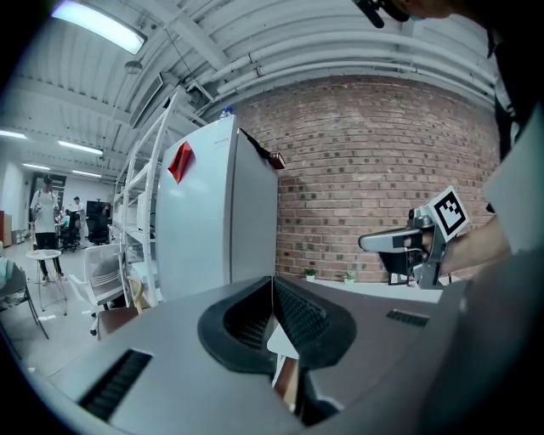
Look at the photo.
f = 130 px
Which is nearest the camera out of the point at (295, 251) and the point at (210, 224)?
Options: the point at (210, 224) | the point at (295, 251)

the point at (210, 224)

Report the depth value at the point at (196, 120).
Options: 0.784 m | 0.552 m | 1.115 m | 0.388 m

0.784 m

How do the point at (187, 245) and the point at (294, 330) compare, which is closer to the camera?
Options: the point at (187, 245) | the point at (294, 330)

the point at (294, 330)

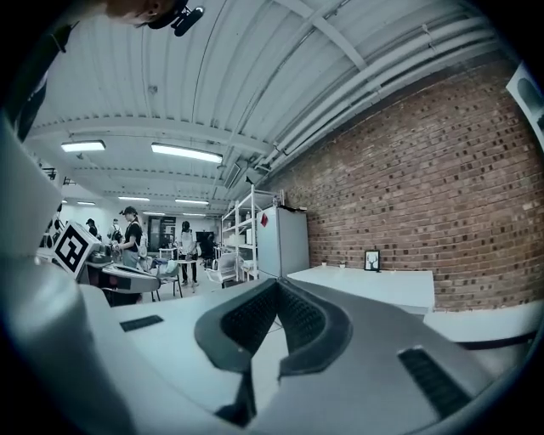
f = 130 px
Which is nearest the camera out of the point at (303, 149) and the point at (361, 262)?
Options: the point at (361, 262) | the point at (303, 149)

the point at (361, 262)

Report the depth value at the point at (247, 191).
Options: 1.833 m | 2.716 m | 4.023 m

4.023 m

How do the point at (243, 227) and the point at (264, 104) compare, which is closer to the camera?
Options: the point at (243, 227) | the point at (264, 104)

the point at (264, 104)

